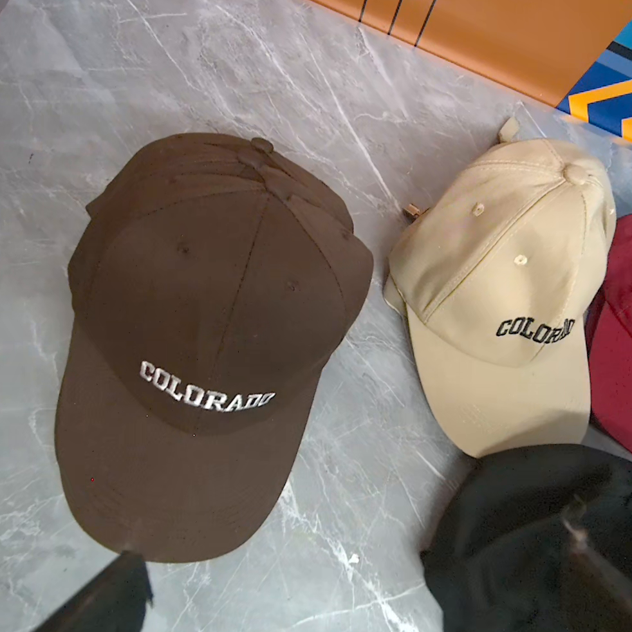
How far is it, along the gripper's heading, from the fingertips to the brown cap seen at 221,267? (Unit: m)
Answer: Approximately 0.152 meters.
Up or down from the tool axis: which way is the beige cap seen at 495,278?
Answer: In gripper coordinates, pointing straight at the beige cap seen at 495,278 requires the gripper to move down.
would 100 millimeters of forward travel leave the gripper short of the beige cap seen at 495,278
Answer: yes
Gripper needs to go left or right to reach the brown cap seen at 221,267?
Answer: Left, no doubt.
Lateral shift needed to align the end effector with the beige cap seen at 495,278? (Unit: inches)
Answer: Roughly 3.9 inches to the right for the beige cap seen at 495,278.
